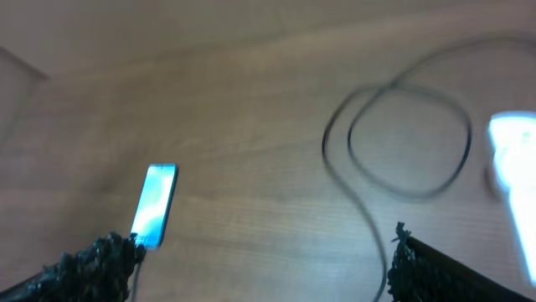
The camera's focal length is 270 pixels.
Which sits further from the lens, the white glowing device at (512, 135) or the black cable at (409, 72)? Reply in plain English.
The black cable is more distant.

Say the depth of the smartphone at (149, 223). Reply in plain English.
20.3 in from the camera.

